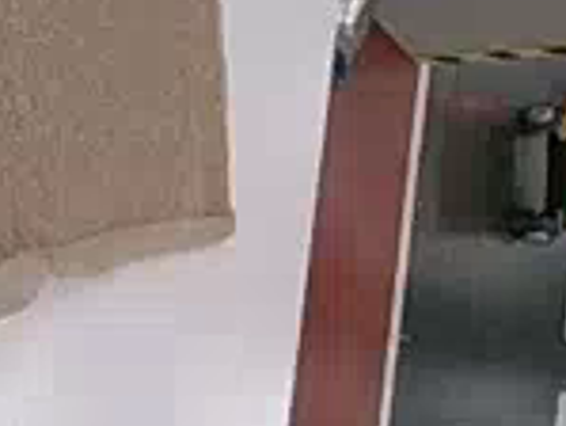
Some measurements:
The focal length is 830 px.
camera range to the surface at <275, 116> (m)	0.51
distance from the surface at <488, 127> to the surface at <210, 214> (m)	3.91
estimated 3D distance, the surface at <560, 325> to the surface at <438, 325> (m)	2.84
depth to the surface at <9, 237> (m)	0.31
the surface at <210, 214> z distance from camera (m)	0.44
farthest of the surface at <560, 157> and the surface at <438, 325>	surface at <560, 157>
depth order the surface at <560, 325> vs the surface at <488, 127> - farther	surface at <560, 325>
